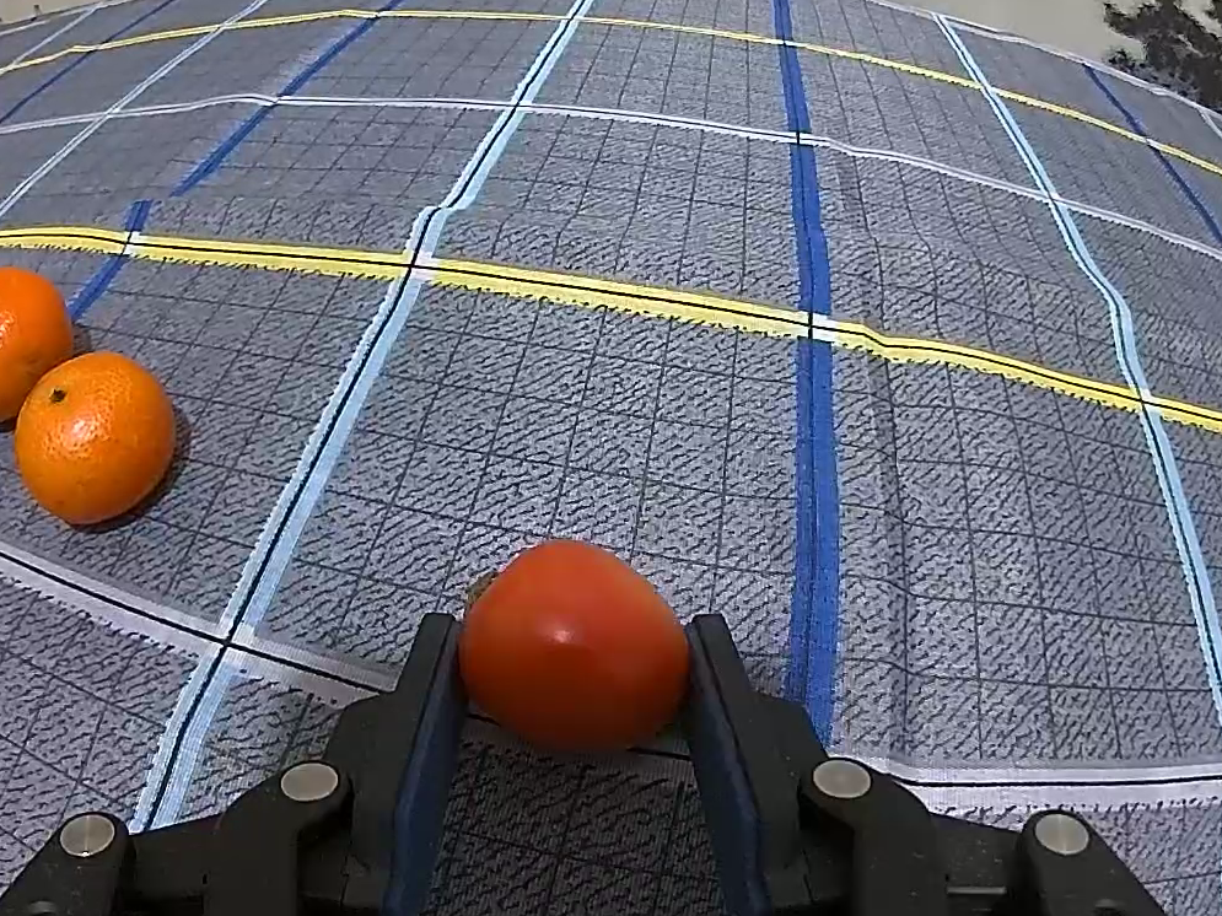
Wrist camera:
required jaw opening for the red tomato = 3.3 cm
the red tomato depth value = 10.0 cm
